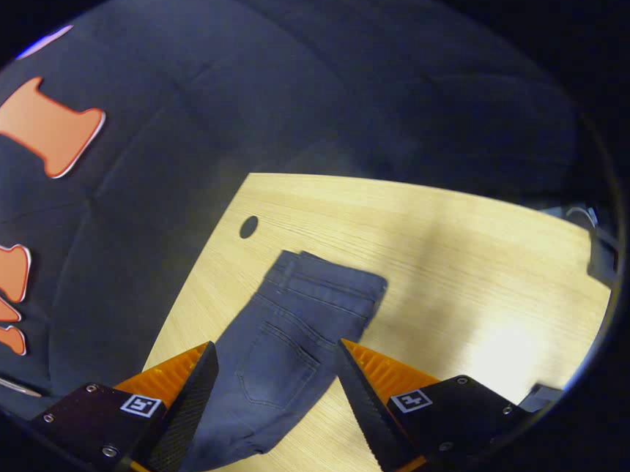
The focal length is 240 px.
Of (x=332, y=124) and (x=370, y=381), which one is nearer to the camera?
(x=370, y=381)

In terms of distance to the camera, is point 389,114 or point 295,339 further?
point 389,114

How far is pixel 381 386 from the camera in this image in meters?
0.080

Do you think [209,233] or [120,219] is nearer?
[120,219]

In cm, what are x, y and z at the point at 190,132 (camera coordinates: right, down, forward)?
(-27.1, -27.7, 43.5)

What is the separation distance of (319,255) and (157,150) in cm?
41.9

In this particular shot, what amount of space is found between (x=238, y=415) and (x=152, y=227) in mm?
451

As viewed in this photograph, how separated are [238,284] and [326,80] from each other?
2.011 ft

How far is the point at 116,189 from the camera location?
33.9 centimetres

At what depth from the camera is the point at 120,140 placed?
0.316 metres

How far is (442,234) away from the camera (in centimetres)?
23.3

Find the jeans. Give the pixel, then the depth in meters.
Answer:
(291, 329), 0.281 meters

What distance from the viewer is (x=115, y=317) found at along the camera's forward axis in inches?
14.42

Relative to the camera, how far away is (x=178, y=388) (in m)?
0.067

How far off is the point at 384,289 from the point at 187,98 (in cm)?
58.1

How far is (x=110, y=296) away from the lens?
0.357 m

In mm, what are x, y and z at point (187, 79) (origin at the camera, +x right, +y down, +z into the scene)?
(-268, -433, 375)

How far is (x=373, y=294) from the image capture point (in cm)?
24.5
